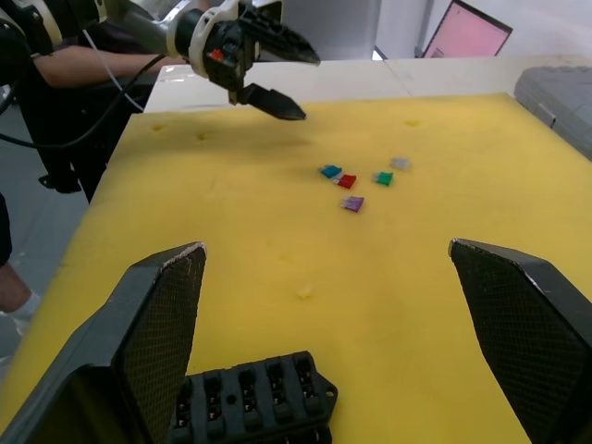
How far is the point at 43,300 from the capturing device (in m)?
0.260

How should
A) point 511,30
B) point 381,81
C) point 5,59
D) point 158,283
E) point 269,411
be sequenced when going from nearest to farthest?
point 158,283
point 269,411
point 5,59
point 381,81
point 511,30

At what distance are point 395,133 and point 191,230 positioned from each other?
10.62 inches

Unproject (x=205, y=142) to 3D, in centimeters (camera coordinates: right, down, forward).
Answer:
(-10.9, -8.9, 41.9)

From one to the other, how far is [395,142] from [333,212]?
0.148 metres

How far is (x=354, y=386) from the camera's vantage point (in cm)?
21.4

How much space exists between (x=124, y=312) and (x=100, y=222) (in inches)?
11.64

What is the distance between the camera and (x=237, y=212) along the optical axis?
1.082 ft

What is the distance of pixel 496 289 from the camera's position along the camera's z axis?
0.267 feet

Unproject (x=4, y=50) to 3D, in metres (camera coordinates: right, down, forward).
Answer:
(-0.258, -0.148, 0.312)

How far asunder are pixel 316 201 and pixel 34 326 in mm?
238

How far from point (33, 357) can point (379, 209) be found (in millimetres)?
283

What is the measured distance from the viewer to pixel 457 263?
10.2 centimetres

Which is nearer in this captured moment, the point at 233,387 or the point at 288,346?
the point at 233,387

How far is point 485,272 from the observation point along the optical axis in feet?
0.283

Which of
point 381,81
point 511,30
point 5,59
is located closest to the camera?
point 5,59

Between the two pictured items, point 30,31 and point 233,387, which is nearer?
point 233,387

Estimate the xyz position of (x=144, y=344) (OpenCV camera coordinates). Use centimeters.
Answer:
(-2.7, 2.2, 6.4)

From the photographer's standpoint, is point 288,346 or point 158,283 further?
point 288,346

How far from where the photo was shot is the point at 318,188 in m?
0.358

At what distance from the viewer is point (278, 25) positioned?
343 millimetres

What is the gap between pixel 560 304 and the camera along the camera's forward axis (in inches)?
2.54

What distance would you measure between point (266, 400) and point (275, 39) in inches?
11.95
